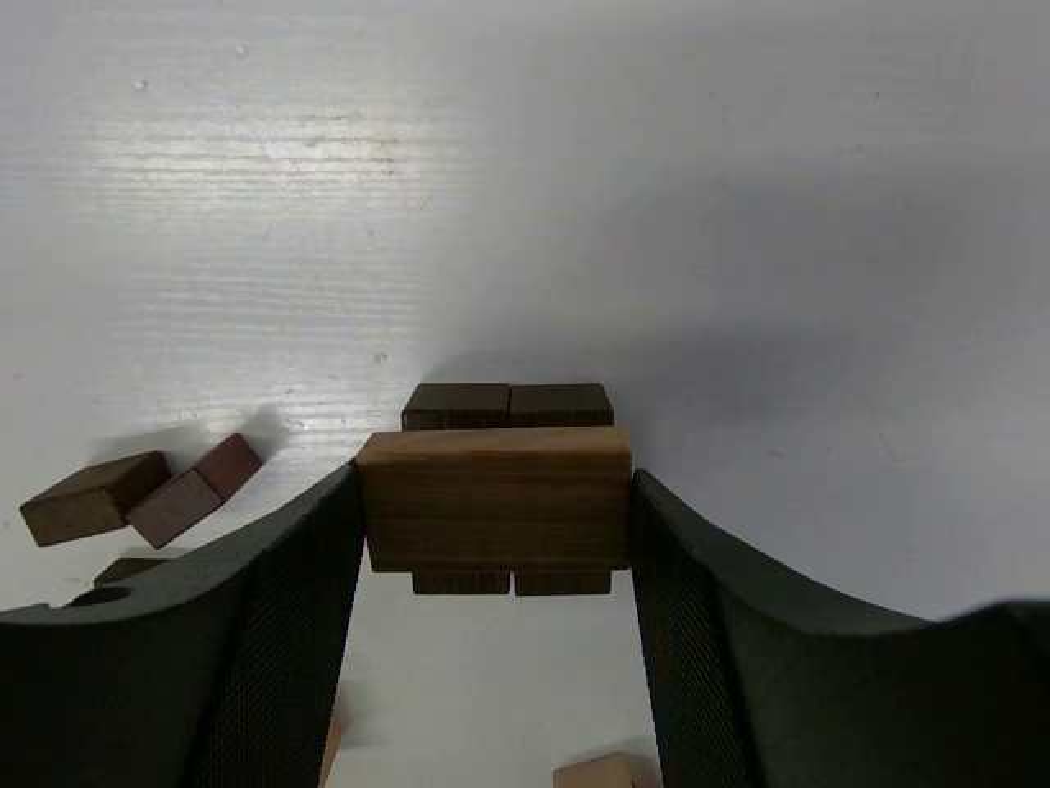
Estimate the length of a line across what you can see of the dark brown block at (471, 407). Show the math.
Physical size ≈ 2.9 cm
Edges: (406, 407), (507, 407)
Size in the image = 507 - 406 = 101 px
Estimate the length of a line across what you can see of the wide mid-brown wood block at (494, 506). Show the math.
Physical size ≈ 3.2 cm
Edges: (493, 431), (496, 570)
Size in the image = √((496 - 493)² + (570 - 431)²) = 139 px
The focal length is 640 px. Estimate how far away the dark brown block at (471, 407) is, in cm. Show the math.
Distance = focal length · physical size / size in the image = 640 · 2.9 / 101 = 18.4 cm
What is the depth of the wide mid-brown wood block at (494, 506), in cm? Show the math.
Distance = focal length · physical size / size in the image = 640 · 3.2 / 139 = 14.7 cm
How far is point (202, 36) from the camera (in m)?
0.179
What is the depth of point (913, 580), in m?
0.223
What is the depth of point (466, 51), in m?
0.178
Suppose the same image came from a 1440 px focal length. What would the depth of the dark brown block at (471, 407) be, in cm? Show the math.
Distance = focal length · physical size / size in the image = 1440 · 2.9 / 101 = 41.3 cm
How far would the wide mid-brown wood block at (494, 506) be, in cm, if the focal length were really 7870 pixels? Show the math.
Distance = focal length · physical size / size in the image = 7870 · 3.2 / 139 = 181.2 cm
